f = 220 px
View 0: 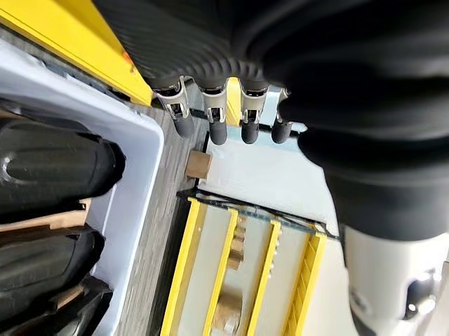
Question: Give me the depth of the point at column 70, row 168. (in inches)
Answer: 14.1 inches.

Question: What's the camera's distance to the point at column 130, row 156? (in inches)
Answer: 19.9 inches.

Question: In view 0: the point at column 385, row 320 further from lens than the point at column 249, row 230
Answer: No.

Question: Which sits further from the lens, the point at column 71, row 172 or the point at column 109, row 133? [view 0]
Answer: The point at column 109, row 133.

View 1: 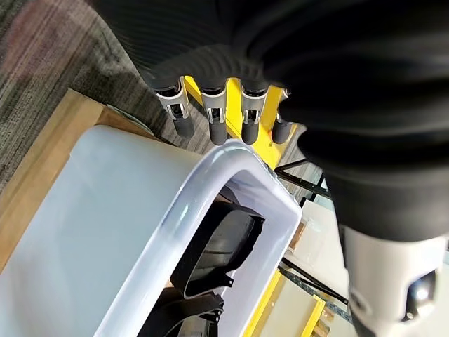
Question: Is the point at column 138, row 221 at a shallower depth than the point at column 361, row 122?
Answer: No.

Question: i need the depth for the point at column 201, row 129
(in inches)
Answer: 31.3 inches.

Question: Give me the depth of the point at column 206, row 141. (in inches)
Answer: 32.8 inches.

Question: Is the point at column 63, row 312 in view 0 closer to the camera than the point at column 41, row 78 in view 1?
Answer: Yes.

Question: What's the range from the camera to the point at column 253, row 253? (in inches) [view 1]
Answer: 20.5 inches.

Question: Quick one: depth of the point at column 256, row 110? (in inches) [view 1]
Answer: 5.8 inches.

